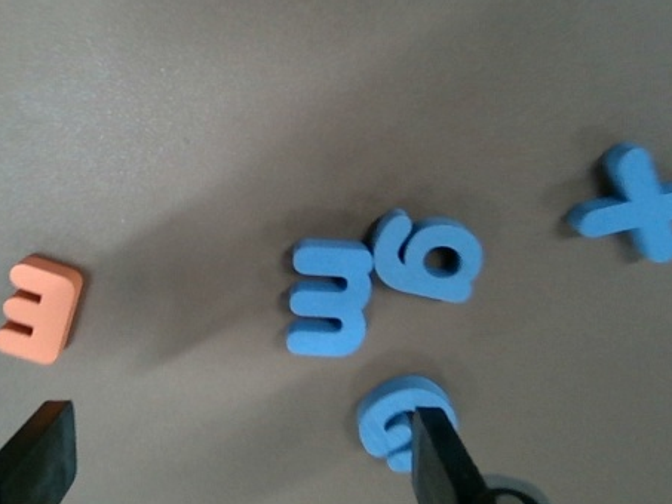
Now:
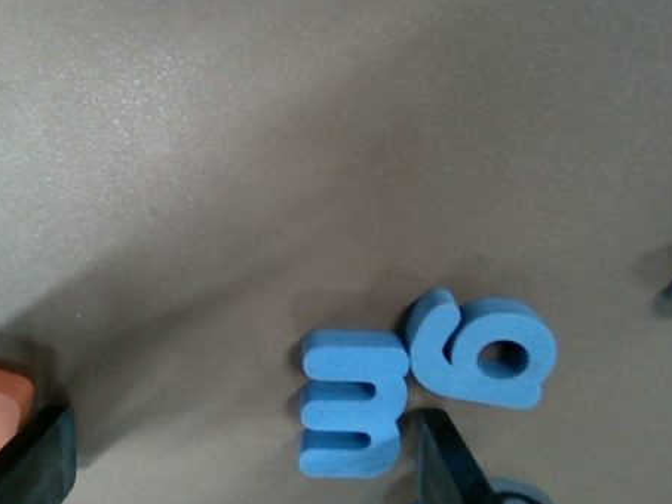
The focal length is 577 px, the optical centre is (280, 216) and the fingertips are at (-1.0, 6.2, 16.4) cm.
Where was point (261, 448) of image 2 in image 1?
[259, 333]
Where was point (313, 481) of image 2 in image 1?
[298, 359]
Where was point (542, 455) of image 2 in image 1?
[472, 345]
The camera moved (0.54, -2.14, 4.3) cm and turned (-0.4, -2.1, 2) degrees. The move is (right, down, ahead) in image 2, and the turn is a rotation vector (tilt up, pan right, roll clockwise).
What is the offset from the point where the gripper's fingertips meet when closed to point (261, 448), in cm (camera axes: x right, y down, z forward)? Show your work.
Match in image 1: (259, 333)
Lens distortion: small
With the camera's turn undone = (259, 333) rotated by (0.4, 2.1, -2) degrees = (284, 329)
Parallax in y = 329 − 448 = -119 px
Pixels from centre = 329 − 216 = 113 px
Depth = (focal length × move down − pixels from centre × move ahead) ÷ parallax = (577 × (-2.14) − 113 × 4.3) ÷ (-119) = (-1234.78 − 485.9) ÷ (-119) = -1720.68 ÷ (-119) = 14.5 cm
Right of the camera = (x − centre x) × depth ÷ focal length = (261 − 280) × 14.5 ÷ 577 = -0.5 cm
Down from the camera = (y − centre y) × depth ÷ focal length = (448 − 216) × 14.5 ÷ 577 = 5.8 cm
From the fingertips = (right, down, depth) − fingertips = (-0.5, 5.8, 14.5) − (-1.0, 6.2, 16.4) = (0.5, -0.4, -1.9) cm
Is that point where the fingertips would close? yes
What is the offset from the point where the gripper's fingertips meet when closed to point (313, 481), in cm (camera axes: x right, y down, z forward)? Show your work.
Match in image 1: (298, 359)
Lens distortion: small
With the camera's turn undone = (298, 359) rotated by (0.4, 2.1, -2) degrees = (324, 354)
Parallax in y = 354 − 481 = -127 px
Pixels from centre = 354 − 216 = 138 px
Depth = (focal length × move down − pixels from centre × move ahead) ÷ parallax = (577 × (-2.14) − 138 × 4.3) ÷ (-127) = (-1234.78 − 593.4) ÷ (-127) = -1828.18 ÷ (-127) = 14.4 cm
Right of the camera = (x − centre x) × depth ÷ focal length = (313 − 280) × 14.4 ÷ 577 = 0.8 cm
Down from the camera = (y − centre y) × depth ÷ focal length = (481 − 216) × 14.4 ÷ 577 = 6.6 cm
From the fingertips = (right, down, depth) − fingertips = (0.8, 6.6, 14.4) − (-1.0, 6.2, 16.4) = (1.8, 0.4, -2.0) cm
Is that point where the fingertips would close? yes
